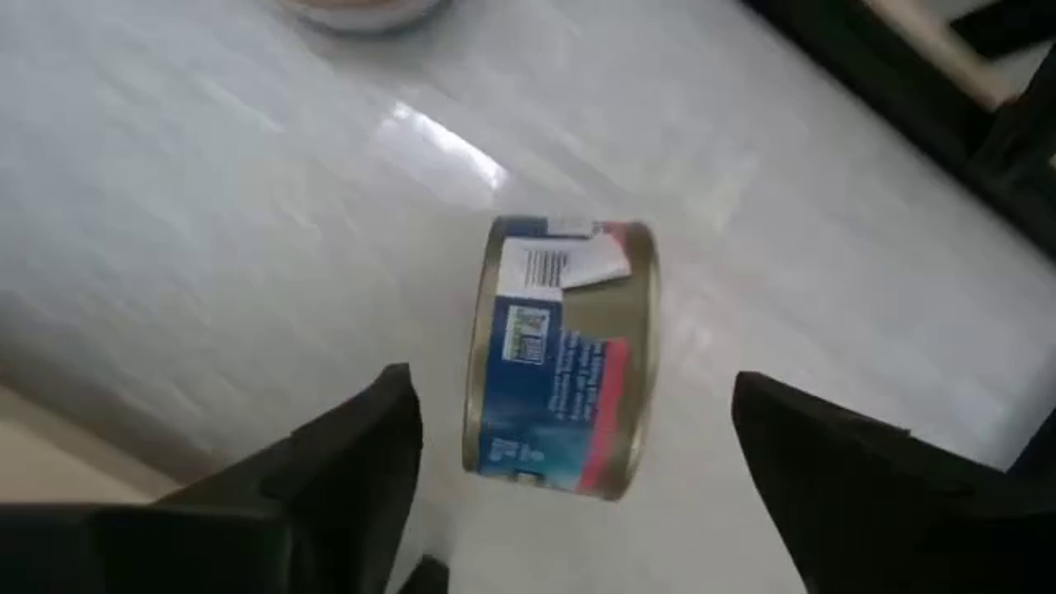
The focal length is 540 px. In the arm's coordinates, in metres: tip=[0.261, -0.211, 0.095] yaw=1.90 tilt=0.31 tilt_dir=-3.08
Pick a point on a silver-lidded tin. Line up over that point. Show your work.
Silver-lidded tin: pixel (563, 352)
Going straight down, the gripper lands at: (581, 384)
Error right in the picture ≈ -0.003 m
Error up in the picture ≈ 0.006 m
Picture right, in the arm's axes = (cos(yaw), sin(yaw)) = (cos(1.90), sin(1.90)) = (-0.323, 0.946)
Picture up, in the arm's axes = (-sin(yaw), cos(yaw)) = (-0.946, -0.323)
Move = error right × picture right + error up × picture up = -0.003 × (-0.323, 0.946) + 0.006 × (-0.946, -0.323) = (-0.005, -0.005) m
Target = tip + move = (0.261, -0.211) + (-0.005, -0.005) = (0.256, -0.216) m
Length of the move = √((-0.005)² + (-0.005)²) = 0.007 m
Lined up already (within 0.02 m)? 0.007 < 0.02, so yes
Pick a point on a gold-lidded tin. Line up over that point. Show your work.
Gold-lidded tin: pixel (606, 311)
Going straight down, the gripper lands at: (581, 384)
Error right in the picture ≈ 0.006 m
Error up in the picture ≈ 0.016 m
Picture right, in the arm's axes = (cos(yaw), sin(yaw)) = (cos(1.90), sin(1.90)) = (-0.323, 0.946)
Picture up, in the arm's axes = (-sin(yaw), cos(yaw)) = (-0.946, -0.323)
Move = error right × picture right + error up × picture up = 0.006 × (-0.323, 0.946) + 0.016 × (-0.946, -0.323) = (-0.017, 0.001) m
Target = tip + move = (0.261, -0.211) + (-0.017, 0.001) = (0.244, -0.210) m
Length of the move = √((-0.017)² + 0.001²) = 0.017 m
Lined up already (within 0.02 m)? 0.017 < 0.02, so yes
